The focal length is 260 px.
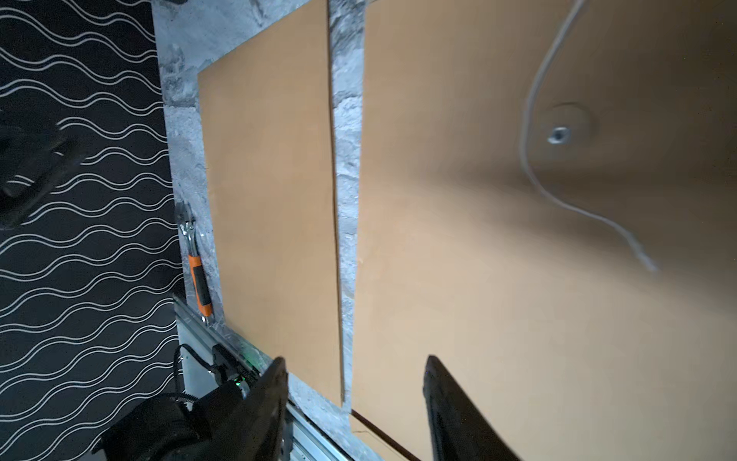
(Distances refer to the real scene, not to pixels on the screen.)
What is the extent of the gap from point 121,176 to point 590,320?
65.3cm

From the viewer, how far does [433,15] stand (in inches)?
5.99

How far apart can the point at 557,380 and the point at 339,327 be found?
16.3 cm

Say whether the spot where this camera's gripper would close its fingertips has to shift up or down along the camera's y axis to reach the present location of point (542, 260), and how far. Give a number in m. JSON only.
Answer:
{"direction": "up", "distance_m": 0.033}

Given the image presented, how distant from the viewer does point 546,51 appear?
0.12 meters

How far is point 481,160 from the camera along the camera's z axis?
0.15 meters

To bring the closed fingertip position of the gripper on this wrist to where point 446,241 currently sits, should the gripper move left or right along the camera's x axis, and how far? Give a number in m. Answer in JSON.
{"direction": "right", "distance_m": 0.058}

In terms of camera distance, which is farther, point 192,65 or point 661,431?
point 192,65

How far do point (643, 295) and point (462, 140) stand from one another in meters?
0.11

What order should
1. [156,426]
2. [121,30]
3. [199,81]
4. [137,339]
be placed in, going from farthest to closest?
[137,339] > [121,30] > [199,81] > [156,426]

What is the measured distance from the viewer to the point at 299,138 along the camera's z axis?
0.787 ft

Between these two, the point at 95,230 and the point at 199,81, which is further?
the point at 95,230

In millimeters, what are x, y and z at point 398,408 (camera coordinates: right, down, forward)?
(34, 142, 214)

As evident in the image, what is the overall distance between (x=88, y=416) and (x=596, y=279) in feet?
2.52

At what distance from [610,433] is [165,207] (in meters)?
0.67

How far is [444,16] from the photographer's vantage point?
148 mm

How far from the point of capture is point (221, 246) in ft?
1.22

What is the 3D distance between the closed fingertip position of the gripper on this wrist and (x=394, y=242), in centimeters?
10.9

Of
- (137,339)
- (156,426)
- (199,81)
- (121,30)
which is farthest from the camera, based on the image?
(137,339)

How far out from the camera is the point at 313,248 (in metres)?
0.25

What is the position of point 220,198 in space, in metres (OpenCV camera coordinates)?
(-0.187, -0.035, 0.352)

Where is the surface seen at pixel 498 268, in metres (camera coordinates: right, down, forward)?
(0.083, 0.023, 0.151)

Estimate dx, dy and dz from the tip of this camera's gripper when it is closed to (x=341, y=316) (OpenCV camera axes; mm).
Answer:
(-15, 29, 146)

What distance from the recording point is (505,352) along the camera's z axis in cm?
15.5

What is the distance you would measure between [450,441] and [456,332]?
107mm

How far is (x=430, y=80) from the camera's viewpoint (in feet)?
0.52

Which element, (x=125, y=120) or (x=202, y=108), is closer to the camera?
(x=202, y=108)
